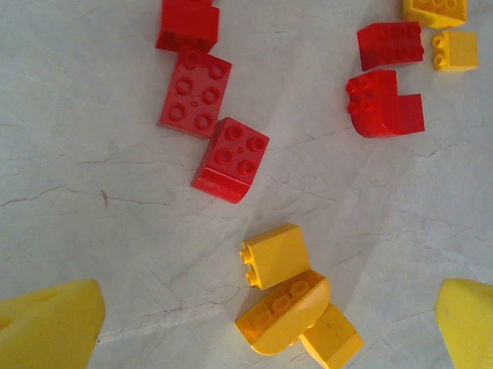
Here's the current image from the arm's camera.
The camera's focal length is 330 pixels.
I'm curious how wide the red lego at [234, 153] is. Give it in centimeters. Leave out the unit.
3.3
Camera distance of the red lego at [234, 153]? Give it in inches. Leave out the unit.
8.0
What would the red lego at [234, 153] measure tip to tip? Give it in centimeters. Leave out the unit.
4.8
